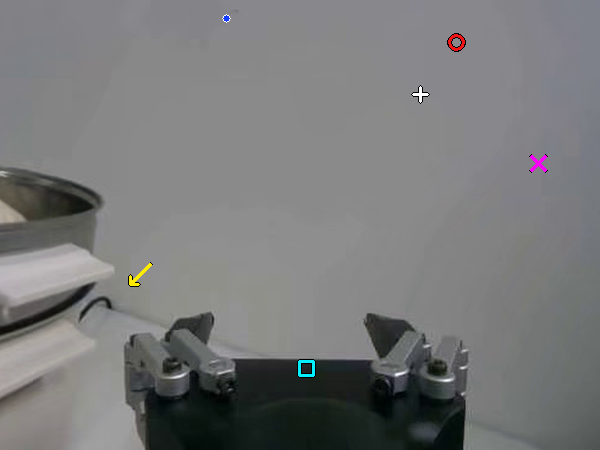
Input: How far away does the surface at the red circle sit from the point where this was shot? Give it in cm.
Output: 46.8 cm.
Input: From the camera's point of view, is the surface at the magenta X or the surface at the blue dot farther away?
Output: The surface at the blue dot.
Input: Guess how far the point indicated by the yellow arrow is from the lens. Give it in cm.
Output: 60.8 cm.
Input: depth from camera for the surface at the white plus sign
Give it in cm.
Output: 48.2 cm.
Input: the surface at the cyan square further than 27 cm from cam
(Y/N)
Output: N.
